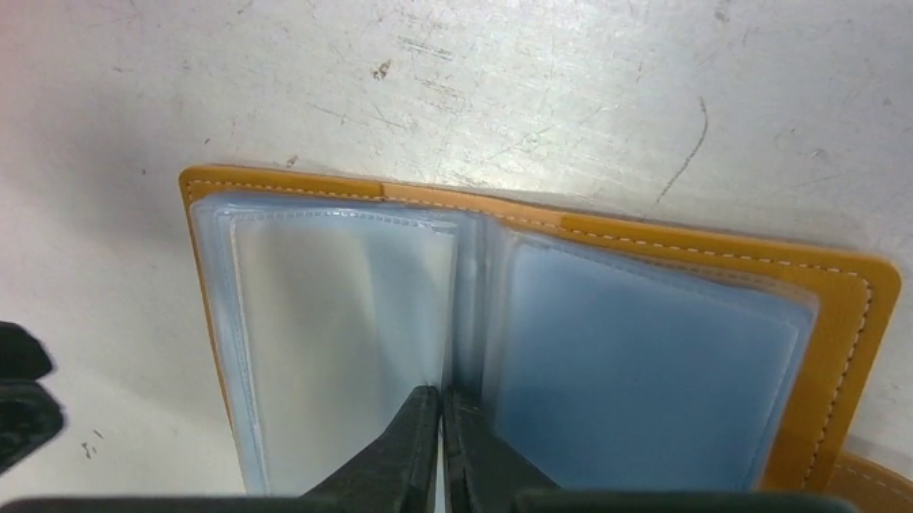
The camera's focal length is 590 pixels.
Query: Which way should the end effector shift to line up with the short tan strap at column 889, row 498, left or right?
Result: Right
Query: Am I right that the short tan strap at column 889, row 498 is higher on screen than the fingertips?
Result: No
